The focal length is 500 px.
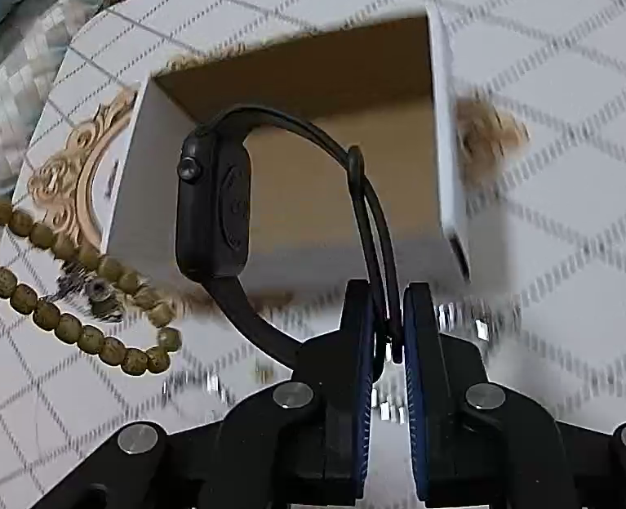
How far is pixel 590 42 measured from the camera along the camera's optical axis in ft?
0.846

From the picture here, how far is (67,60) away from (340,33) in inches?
14.54

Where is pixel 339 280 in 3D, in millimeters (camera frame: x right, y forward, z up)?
(13, 254, -13)

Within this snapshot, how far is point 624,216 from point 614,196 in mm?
13

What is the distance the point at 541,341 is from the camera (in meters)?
0.224

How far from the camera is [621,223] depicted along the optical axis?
22.3 centimetres

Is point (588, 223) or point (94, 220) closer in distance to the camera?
point (588, 223)

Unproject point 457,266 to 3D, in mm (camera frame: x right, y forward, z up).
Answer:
(66, 226, -7)

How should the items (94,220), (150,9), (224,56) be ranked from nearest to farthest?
(224,56), (94,220), (150,9)

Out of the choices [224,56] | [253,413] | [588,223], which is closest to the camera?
[253,413]

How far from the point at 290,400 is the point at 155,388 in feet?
0.802

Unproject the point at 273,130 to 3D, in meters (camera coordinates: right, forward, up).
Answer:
(-0.027, 0.322, 0.080)

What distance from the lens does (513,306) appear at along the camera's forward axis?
235 mm

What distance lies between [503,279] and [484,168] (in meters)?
0.064

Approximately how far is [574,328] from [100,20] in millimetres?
522

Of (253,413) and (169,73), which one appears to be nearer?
(253,413)

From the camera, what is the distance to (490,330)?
0.236m

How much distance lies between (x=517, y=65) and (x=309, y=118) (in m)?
0.136

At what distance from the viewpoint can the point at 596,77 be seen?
0.250m

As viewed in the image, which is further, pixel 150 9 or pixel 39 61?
pixel 39 61

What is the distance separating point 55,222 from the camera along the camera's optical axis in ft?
1.257

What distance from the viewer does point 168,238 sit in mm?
300

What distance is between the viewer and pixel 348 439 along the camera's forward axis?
0.076 m
